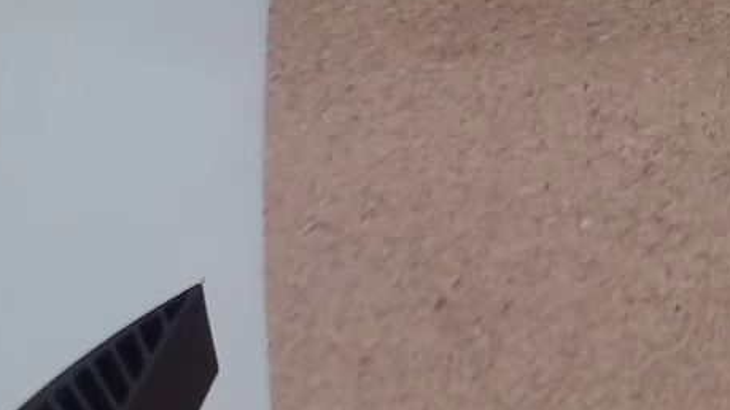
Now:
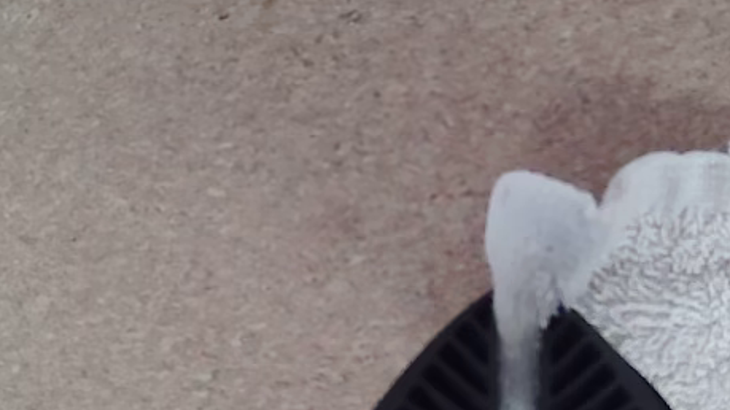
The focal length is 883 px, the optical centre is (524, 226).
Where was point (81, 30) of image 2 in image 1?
out of view
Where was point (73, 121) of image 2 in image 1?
out of view
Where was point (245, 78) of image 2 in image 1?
out of view
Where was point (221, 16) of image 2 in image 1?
out of view
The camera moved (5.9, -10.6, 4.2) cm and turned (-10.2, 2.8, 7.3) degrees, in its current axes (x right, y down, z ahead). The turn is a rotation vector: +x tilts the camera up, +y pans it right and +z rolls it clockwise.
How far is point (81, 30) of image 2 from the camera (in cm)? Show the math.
Match in image 1: out of view, so can't triangulate
Depth ~ 11.9 cm
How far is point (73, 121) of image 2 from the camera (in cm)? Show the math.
Match in image 1: out of view, so can't triangulate
Depth ~ 12.0 cm
